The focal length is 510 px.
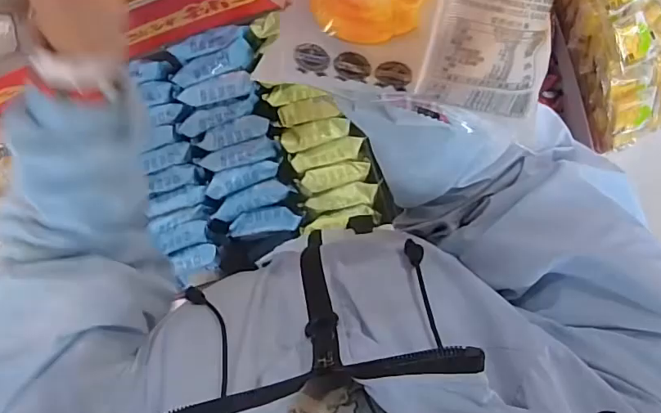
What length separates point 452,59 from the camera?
157mm

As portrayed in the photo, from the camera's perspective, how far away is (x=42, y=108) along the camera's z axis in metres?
0.249

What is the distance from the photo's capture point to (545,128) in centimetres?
32.8

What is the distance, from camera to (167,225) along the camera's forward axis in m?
0.562

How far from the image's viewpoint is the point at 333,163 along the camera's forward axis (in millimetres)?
559

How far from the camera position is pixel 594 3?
0.504m

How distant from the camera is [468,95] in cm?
17.1

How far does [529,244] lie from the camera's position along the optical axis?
0.244 meters
